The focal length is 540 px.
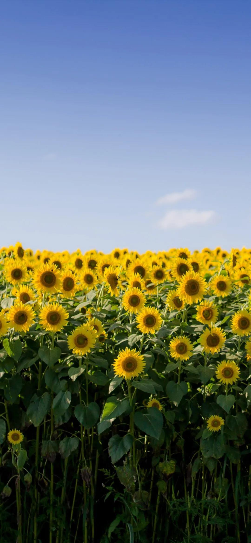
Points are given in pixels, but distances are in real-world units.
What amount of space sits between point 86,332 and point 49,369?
1.25ft

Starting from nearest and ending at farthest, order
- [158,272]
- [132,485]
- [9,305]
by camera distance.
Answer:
[132,485] → [9,305] → [158,272]

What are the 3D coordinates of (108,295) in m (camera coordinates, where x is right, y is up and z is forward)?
(-0.13, -0.18, 4.12)

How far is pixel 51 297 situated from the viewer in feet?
13.2

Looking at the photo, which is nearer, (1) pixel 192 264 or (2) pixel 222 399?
(2) pixel 222 399

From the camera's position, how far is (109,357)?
3592 mm

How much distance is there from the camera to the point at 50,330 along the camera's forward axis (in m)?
3.38

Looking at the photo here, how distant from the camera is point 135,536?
338 cm

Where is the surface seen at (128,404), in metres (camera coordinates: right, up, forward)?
(0.02, -0.77, 3.15)

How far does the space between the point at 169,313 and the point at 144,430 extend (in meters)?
1.21

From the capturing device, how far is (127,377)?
3.14 m

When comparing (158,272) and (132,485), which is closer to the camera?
(132,485)

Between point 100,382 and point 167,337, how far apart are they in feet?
2.77

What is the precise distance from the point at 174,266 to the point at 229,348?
2.80 feet

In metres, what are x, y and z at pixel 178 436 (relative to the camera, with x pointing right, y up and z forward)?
(0.35, -1.10, 3.61)

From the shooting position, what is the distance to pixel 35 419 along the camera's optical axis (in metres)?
3.30

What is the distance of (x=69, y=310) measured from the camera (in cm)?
388

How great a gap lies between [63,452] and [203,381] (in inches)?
37.8

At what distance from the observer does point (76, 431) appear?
3.68 meters

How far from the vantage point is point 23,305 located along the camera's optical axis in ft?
11.5

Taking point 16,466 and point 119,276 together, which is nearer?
point 16,466

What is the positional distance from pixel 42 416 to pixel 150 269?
6.02ft

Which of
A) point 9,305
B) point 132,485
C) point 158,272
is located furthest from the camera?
point 158,272
